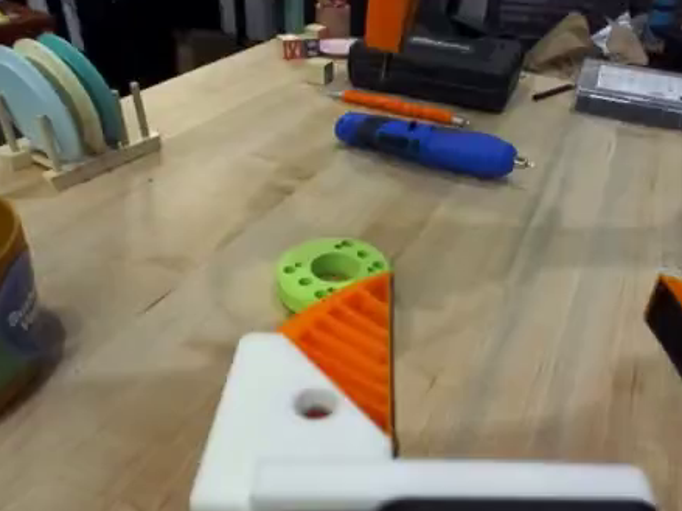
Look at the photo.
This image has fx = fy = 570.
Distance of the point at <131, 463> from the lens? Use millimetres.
roughly 322 millimetres
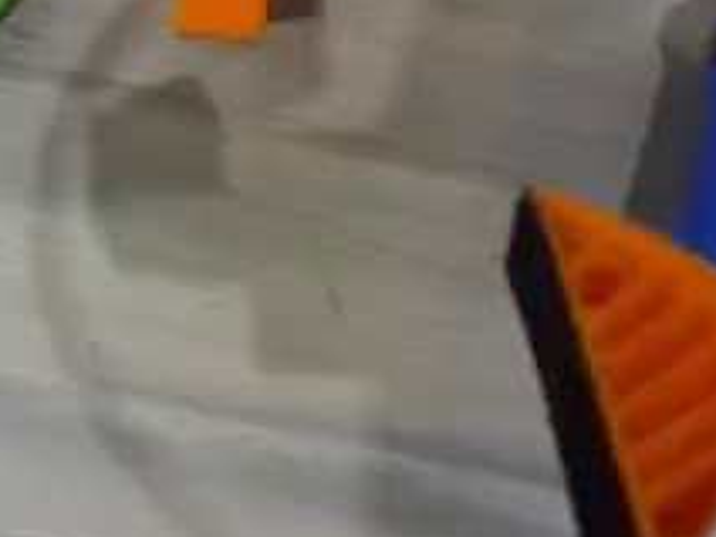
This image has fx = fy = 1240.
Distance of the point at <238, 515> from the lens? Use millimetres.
roughly 396 millimetres
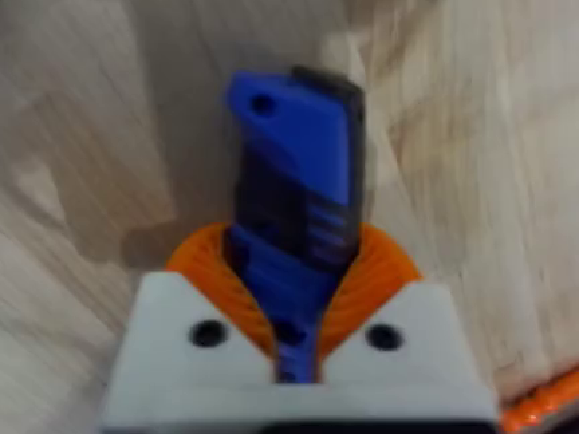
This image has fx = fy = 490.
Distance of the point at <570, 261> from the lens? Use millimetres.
roughly 259 millimetres
